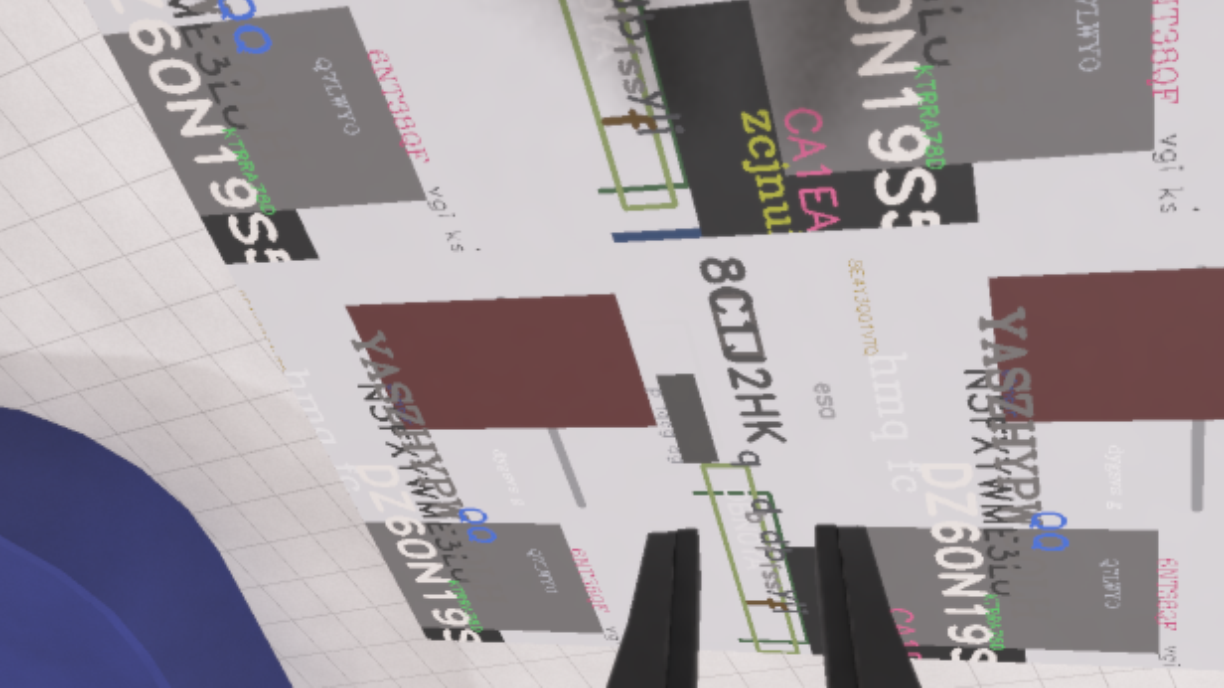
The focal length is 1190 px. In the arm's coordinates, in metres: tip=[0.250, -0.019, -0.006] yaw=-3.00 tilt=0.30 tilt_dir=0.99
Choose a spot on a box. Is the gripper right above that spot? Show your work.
Box: at (734, 148)
Where the gripper would land: (834, 188)
Offset right in the image ≈ -0.013 m
Offset up in the image ≈ 0.005 m
Image right, in the arm's axes = (cos(yaw), sin(yaw)) = (cos(-3.00), sin(-3.00)) = (-0.990, -0.141)
Image up, in the arm's axes = (-sin(yaw), cos(yaw)) = (0.141, -0.990)
Move = offset right × image right + offset up × image up = -0.013 × (-0.990, -0.141) + 0.005 × (0.141, -0.990) = (0.014, -0.003) m
New position = tip + move = (0.250, -0.019) + (0.014, -0.003) = (0.264, -0.022) m
Distance to move = √(0.014² + (-0.003)²) = 0.014 m
Lined up (within 0.02 m)? 0.014 < 0.02, so yes
